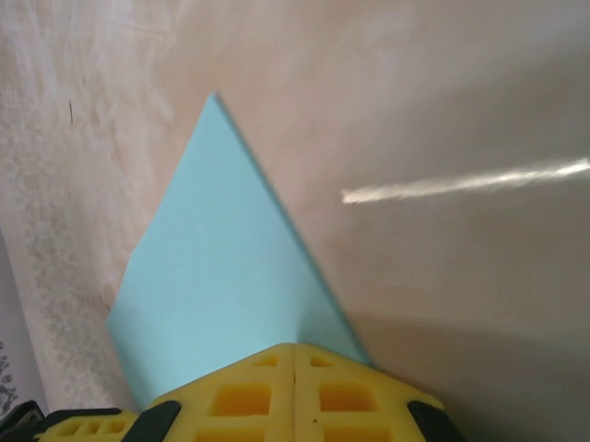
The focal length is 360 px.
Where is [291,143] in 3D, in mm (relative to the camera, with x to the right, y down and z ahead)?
(-1, -19, 84)

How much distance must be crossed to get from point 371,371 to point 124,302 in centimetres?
16.0

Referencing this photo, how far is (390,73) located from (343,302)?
0.048 metres

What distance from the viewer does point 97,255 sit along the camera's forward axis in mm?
212

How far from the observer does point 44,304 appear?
0.395 m

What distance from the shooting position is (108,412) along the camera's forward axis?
0.211m

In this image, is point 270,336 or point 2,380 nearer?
point 270,336

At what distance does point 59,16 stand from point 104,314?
16.7 centimetres

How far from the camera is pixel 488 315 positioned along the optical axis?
0.195 feet

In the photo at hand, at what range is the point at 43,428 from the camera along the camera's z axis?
0.632 feet

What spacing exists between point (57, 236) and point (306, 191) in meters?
0.270

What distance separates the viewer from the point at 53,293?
1.130ft

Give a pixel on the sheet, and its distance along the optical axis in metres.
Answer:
[222, 277], 0.117 metres

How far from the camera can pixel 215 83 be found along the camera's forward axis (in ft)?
0.327

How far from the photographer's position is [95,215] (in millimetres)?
199

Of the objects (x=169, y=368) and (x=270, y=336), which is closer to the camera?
(x=270, y=336)

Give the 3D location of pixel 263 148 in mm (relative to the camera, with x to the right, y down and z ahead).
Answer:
(-8, -19, 91)

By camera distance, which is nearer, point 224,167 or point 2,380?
point 224,167
